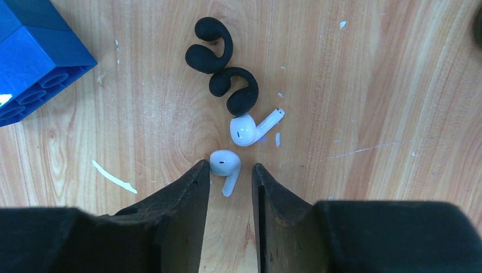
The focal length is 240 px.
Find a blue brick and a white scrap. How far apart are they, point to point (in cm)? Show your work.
Blue brick: at (45, 57), depth ≈ 10.3 cm
White scrap: at (107, 176), depth ≈ 15.5 cm
Difference in the image plane ≈ 5.9 cm
Depth difference = 15.5 - 10.3 = 5.2 cm
Distance = sqrt(difference in the image plane^2 + depth difference^2) = sqrt(5.9^2 + 5.2^2) = 7.9 cm
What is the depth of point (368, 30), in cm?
12.6
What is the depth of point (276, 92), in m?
0.14
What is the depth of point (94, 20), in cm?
12.7
